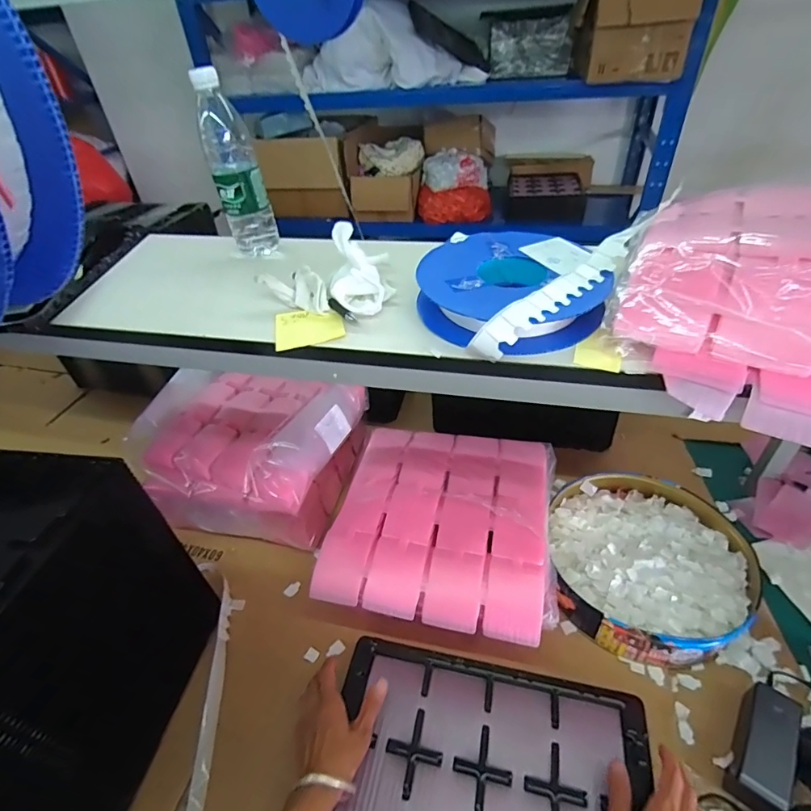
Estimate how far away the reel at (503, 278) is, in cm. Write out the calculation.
Endpoints: (416, 283), (613, 283)
True span ≈ 22.2 cm
Span in pixels = 613 − 416 = 197 px
Focal length ≈ 460 px
Depth = focal length × true span / span in pixels = 460 × 22.2 / 197 = 51.8 cm
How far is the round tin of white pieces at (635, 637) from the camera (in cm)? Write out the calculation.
Endpoints: (554, 570), (761, 570)
True span ≈ 33.3 cm
Span in pixels = 761 − 554 = 207 px
Depth = focal length × true span / span in pixels = 460 × 33.3 / 207 = 74.0 cm
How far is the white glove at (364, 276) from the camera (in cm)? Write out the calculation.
Endpoints: (350, 223), (351, 314)
True span ≈ 10.8 cm
Span in pixels = √((351 − 350)² + (314 − 223)²) = 91 px
Depth = focal length × true span / span in pixels = 460 × 10.8 / 91 = 54.6 cm
